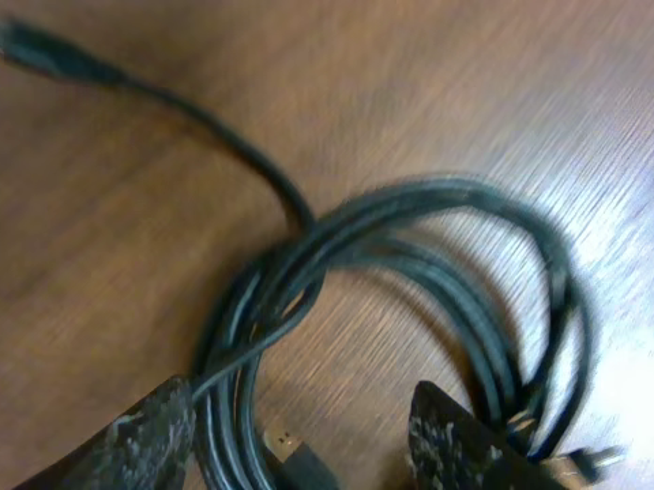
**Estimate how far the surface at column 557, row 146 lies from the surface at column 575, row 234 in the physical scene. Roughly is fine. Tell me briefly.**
Best guess: 5 cm.

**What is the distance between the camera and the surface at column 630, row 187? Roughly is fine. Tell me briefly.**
Its depth is about 23 cm.

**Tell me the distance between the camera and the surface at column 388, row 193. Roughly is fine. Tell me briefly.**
It's about 19 cm away.

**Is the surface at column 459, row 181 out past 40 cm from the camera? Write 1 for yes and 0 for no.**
0

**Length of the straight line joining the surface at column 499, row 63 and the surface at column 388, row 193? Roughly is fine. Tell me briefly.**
Straight line: 10 cm.

